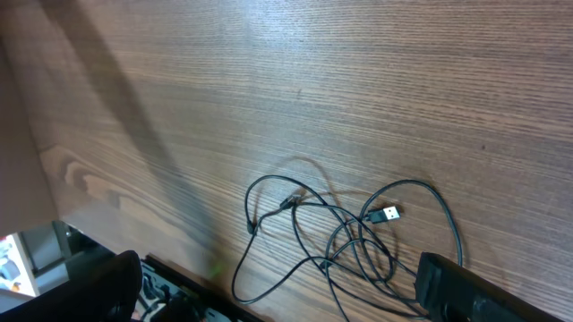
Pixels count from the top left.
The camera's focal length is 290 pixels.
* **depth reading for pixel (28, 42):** 56.2cm.
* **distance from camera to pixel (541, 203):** 22.2cm.
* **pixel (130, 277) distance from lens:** 8.8cm.
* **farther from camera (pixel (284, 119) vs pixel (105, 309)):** Pixel (284, 119).
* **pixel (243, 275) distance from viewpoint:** 44.5cm.
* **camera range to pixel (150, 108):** 43.1cm.
